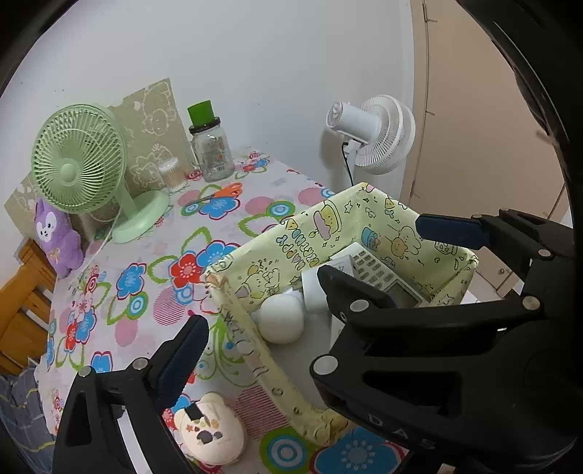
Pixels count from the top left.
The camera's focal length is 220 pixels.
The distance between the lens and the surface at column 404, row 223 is 0.206 metres.
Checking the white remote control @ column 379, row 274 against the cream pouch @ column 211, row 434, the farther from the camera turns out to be the white remote control.
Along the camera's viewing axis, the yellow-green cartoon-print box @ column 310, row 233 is 0.222 metres out.
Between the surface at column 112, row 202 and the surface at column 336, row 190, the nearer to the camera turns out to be the surface at column 112, row 202.
